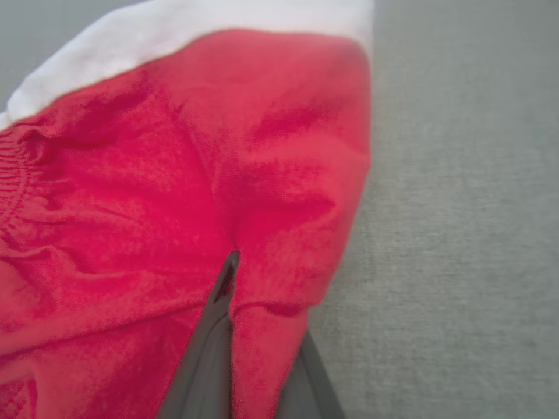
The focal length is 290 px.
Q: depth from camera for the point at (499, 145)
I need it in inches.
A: 4.5in.
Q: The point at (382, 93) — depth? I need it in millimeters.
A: Maybe 132mm.
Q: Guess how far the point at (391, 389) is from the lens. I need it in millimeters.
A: Roughly 83mm from the viewpoint.
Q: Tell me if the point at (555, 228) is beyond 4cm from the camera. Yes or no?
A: yes
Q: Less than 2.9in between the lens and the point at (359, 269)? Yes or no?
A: no
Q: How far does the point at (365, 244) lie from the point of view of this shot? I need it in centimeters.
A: Close to 10.3cm.
